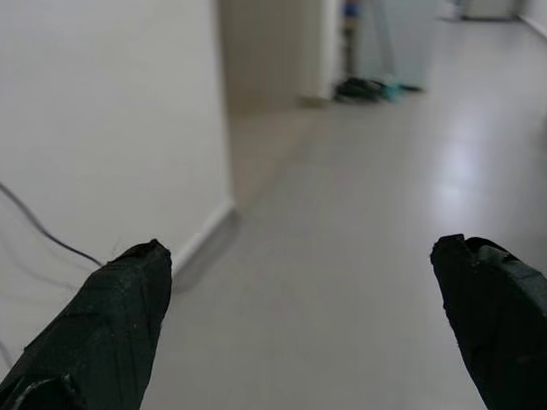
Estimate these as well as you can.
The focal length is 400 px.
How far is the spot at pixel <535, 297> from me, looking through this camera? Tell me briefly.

7.2 cm from the camera.

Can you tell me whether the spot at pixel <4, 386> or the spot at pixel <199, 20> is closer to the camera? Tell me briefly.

Should be the spot at pixel <4, 386>.

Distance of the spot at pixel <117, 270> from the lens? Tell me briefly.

Close to 8.4 cm.

